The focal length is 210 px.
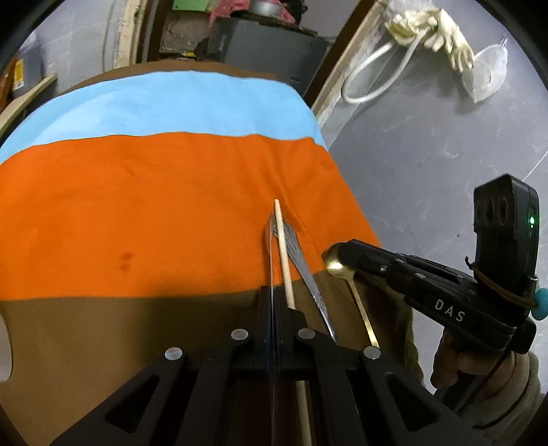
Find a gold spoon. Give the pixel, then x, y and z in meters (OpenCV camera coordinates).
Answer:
[337, 266], at (0.052, 0.021, 0.159)

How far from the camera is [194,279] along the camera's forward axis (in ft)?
0.401

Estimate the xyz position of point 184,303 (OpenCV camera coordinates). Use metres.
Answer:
(-0.051, 0.038, 0.112)

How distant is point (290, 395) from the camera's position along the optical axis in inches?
3.86

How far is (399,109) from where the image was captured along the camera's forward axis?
50.6 cm

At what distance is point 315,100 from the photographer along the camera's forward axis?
685mm

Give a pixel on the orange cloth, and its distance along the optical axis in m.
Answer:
(154,205), 0.134 m

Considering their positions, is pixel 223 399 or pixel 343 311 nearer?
pixel 223 399

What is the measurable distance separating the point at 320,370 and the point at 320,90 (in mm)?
871

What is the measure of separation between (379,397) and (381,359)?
18 millimetres

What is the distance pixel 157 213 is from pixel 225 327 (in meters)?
0.090

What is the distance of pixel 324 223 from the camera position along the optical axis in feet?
0.622

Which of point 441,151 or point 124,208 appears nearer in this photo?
point 124,208

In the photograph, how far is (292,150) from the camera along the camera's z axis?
221 millimetres

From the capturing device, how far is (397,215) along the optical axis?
61.0 centimetres

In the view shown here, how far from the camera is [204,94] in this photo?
21.0 cm

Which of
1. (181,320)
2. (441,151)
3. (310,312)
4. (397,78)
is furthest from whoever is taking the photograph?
(397,78)

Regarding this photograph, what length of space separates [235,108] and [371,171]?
2.050ft

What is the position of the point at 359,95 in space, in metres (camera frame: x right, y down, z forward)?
(0.334, -0.542, 0.611)
